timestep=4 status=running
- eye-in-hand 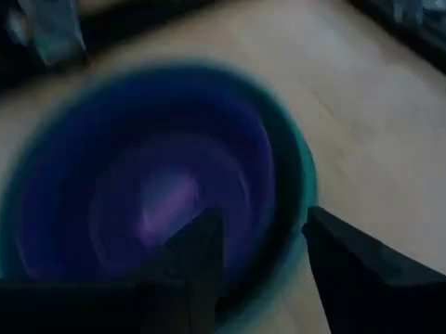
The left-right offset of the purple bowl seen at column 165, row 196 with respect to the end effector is 2.1 inches left.
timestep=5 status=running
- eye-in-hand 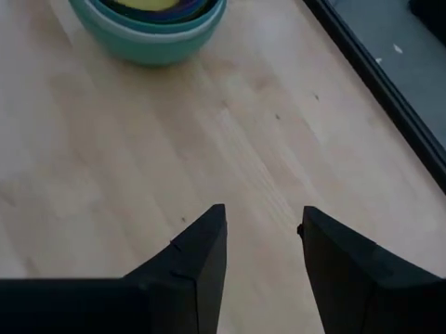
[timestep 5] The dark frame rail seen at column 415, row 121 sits 16.9 inches from the camera.
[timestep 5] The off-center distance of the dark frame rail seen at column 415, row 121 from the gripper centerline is 10.0 inches right.
